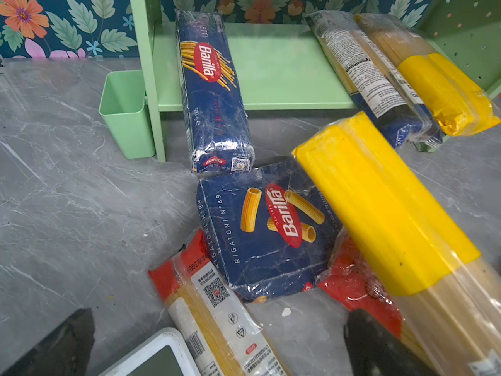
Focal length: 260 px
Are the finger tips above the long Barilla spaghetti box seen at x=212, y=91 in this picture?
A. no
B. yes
A
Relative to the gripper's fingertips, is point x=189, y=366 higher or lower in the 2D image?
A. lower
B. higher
A
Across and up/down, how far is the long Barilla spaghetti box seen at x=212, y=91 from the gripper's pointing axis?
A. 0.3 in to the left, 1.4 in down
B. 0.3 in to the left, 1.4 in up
B
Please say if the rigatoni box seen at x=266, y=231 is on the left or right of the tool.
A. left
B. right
B
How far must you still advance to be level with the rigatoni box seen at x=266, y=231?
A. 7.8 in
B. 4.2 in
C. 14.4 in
A
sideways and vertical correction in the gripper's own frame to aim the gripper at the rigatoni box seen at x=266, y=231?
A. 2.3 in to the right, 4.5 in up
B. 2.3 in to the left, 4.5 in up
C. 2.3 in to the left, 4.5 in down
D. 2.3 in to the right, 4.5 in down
D
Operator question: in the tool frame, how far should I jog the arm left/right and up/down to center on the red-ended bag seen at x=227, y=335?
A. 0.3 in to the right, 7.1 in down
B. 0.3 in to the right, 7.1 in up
A
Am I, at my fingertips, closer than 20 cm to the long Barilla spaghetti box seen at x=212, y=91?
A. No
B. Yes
A
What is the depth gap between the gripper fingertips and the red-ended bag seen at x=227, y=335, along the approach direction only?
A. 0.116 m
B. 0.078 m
A
